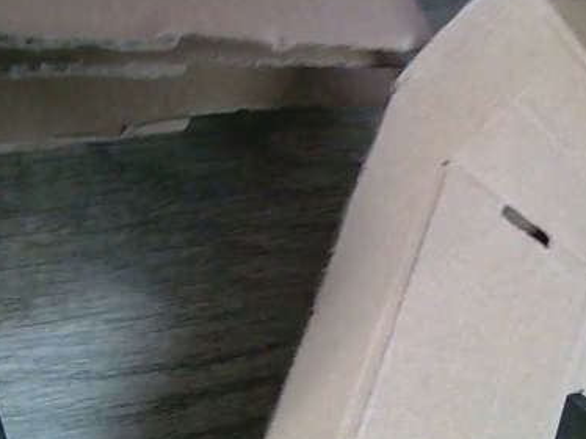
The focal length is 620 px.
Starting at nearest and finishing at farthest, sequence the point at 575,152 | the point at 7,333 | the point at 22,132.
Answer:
the point at 22,132 → the point at 7,333 → the point at 575,152

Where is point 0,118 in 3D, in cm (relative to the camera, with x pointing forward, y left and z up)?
(11.2, 5.4, 1.9)

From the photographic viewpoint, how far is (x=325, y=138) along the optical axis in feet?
0.56

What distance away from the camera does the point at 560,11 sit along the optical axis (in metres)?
0.17

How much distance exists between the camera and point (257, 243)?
161 mm

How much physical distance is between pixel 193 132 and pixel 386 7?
0.182ft

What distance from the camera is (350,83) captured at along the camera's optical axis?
151 millimetres

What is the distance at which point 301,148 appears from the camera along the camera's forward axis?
167 millimetres

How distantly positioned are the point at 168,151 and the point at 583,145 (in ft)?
0.45

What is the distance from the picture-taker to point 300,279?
0.550 ft

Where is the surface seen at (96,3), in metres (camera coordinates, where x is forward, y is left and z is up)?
(0.094, 0.031, 0.033)

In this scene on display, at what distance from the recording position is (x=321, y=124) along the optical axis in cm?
16.9

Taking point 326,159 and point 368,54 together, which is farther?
point 326,159

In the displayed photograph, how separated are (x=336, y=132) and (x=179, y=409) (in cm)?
8.4

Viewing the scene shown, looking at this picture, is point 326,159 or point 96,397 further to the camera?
point 326,159

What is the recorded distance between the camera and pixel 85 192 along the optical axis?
0.462ft

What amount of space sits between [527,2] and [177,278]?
0.10m

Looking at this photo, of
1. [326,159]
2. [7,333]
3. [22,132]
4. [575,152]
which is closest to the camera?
[22,132]

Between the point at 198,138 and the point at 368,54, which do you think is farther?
the point at 198,138

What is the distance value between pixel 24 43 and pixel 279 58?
4.7 cm

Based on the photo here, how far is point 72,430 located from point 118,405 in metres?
0.01

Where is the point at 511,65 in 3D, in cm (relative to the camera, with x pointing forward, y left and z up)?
(15.5, -5.5, 3.9)

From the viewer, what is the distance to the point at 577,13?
165 millimetres
